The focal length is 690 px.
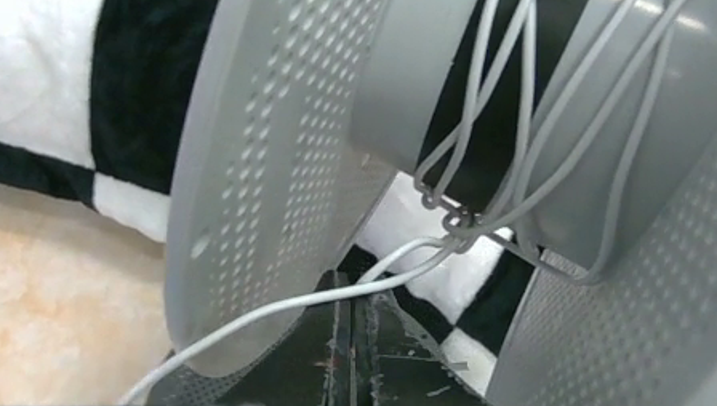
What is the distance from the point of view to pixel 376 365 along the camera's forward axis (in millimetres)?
94

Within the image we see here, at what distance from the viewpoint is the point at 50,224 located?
567mm

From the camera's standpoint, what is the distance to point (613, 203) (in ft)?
0.406

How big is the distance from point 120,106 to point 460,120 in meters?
0.377

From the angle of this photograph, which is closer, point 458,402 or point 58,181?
point 458,402

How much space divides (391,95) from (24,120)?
43.7 cm

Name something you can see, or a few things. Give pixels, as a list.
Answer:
- thin white cable (516, 43)

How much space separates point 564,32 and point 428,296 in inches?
13.88

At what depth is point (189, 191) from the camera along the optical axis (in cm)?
8.9

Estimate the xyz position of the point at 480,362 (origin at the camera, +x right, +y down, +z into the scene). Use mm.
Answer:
(81, 105, 456)

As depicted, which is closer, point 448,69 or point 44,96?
point 448,69

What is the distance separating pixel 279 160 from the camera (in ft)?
0.355

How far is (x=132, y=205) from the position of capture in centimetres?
50.5

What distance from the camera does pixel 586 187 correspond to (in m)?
0.125

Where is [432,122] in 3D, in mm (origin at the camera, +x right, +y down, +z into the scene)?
(14, -15, 131)

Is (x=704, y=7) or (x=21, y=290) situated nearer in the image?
(x=704, y=7)

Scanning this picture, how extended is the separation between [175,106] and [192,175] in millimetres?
379

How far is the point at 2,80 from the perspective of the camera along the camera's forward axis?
18.66 inches
